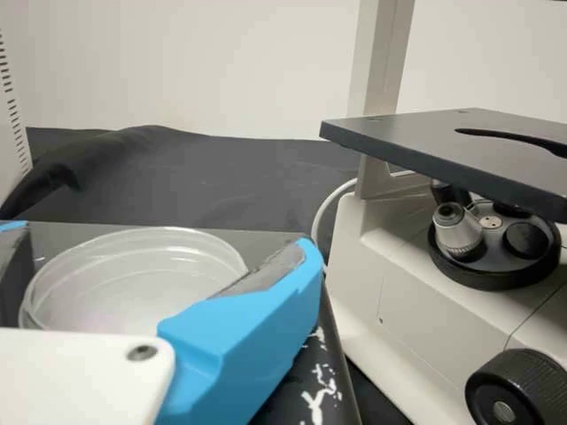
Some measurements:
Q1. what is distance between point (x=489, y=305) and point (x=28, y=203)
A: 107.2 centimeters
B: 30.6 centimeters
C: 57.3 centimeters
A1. C: 57.3 centimeters

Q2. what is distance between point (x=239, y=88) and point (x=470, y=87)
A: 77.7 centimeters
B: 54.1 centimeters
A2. B: 54.1 centimeters

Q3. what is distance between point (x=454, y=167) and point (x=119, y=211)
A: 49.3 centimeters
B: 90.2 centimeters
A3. A: 49.3 centimeters

